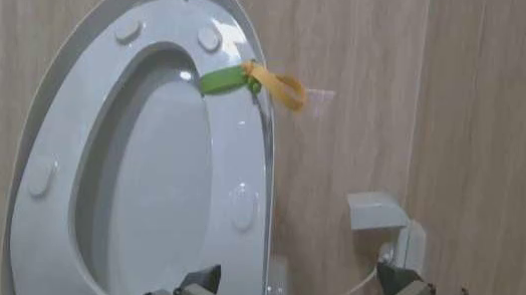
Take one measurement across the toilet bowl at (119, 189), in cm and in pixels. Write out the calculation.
Physical span: about 37.7 cm
Opposite edges: (12, 189), (271, 189)
Span in pixels = 271 - 12 = 259 px
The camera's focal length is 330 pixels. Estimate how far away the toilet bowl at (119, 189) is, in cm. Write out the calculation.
Depth = focal length * physical span / span in pixels = 330 * 37.7 / 259 = 48.0 cm
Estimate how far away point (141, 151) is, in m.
0.53
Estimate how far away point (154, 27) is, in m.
0.50
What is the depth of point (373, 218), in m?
0.66
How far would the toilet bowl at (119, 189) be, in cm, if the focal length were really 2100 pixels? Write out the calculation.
Depth = focal length * physical span / span in pixels = 2100 * 37.7 / 259 = 305.7 cm
